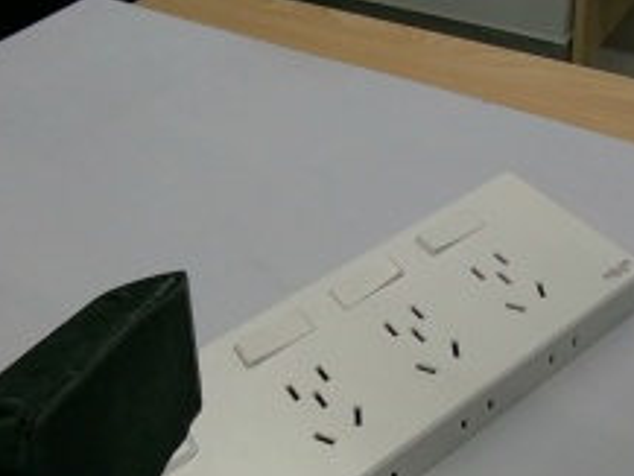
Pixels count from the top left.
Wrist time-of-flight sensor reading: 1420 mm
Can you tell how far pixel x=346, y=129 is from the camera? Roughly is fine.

390 millimetres

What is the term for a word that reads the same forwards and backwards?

Such a word is called a palindrome.

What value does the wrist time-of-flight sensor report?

1420 mm.

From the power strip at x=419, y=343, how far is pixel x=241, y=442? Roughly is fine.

72 millimetres

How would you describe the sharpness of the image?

Somewhat soft and low in resolution.

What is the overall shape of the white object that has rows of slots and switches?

It is a long, flat rectangular block.

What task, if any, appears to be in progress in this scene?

Possibly approaching or handling a power strip.

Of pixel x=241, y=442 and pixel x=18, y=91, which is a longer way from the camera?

pixel x=18, y=91

